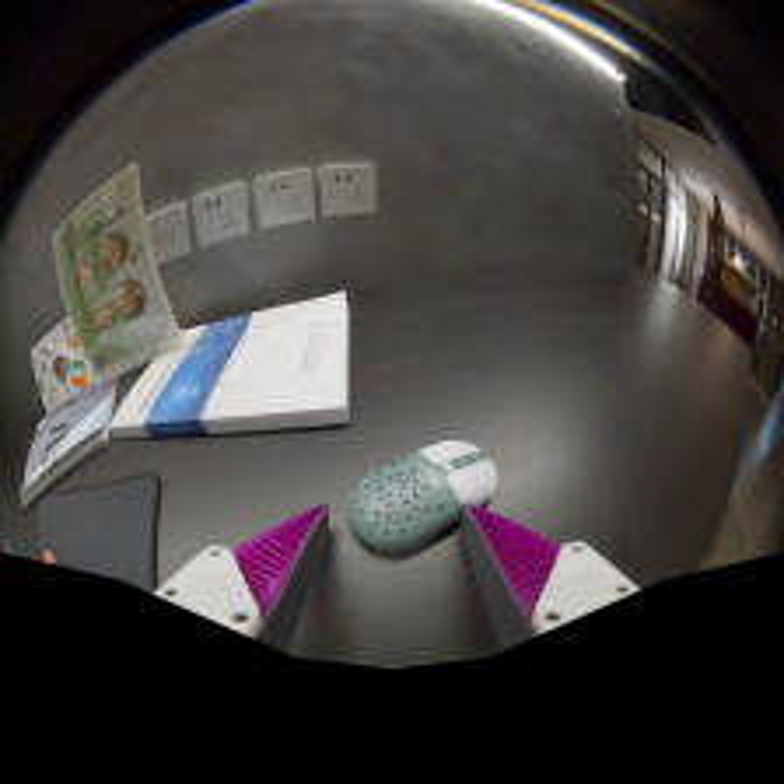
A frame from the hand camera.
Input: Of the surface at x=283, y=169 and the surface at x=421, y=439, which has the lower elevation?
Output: surface at x=421, y=439
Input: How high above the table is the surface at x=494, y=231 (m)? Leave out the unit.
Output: 0.107
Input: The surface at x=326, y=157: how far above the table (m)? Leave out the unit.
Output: 0.251
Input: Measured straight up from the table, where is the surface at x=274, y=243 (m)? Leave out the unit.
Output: 0.119
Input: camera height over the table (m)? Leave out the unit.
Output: 0.193
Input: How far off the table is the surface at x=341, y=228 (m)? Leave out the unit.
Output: 0.125
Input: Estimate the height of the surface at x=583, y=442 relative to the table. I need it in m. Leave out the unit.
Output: 0.000
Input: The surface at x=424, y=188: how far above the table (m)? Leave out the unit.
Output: 0.188
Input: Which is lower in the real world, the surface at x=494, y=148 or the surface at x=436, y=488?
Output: surface at x=436, y=488
